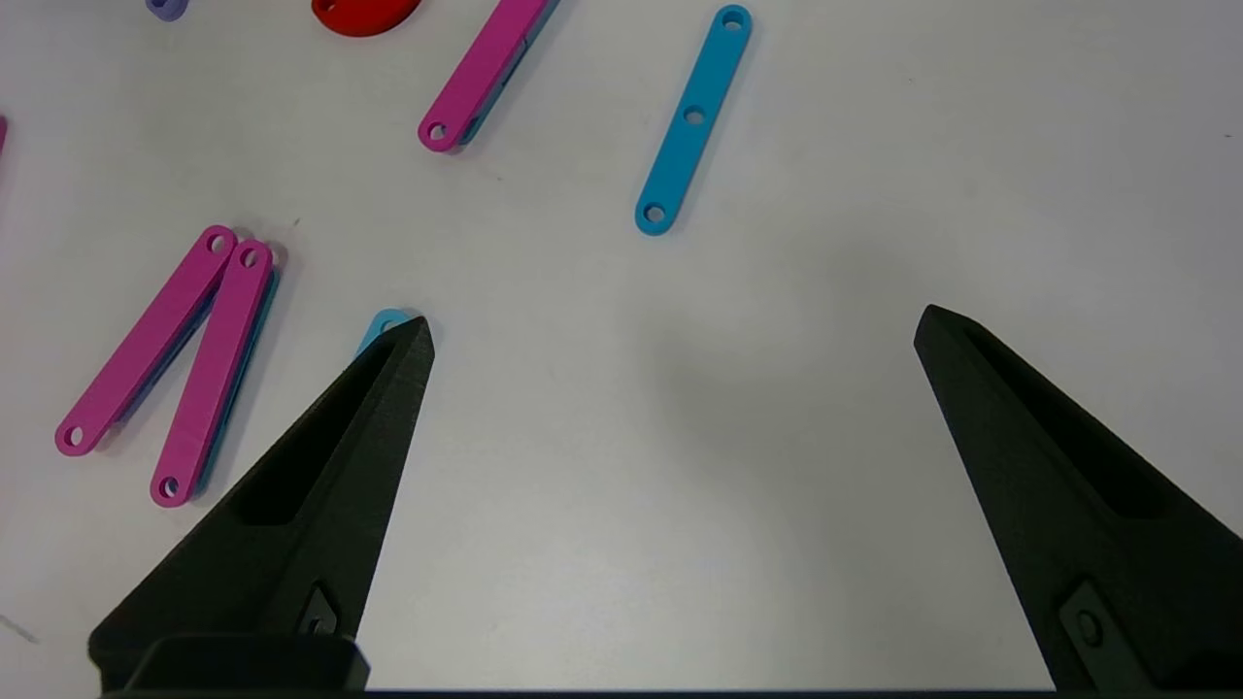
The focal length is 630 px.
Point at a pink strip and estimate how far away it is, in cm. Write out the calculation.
Position in the image: (122, 377)
Endpoints: (65, 454), (232, 230)
Size in the image = sqrt((232 - 65)^2 + (454 - 230)^2) = 279 px
True size ≈ 13.0 cm
Depth = focal length * true size / size in the image = 630 * 13.0 / 279 = 29.4 cm
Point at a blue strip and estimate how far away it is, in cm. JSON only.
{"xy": [657, 207], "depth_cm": 29.2}
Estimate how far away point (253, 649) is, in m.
0.062
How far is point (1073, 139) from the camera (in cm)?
27.8
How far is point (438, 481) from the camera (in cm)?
28.3
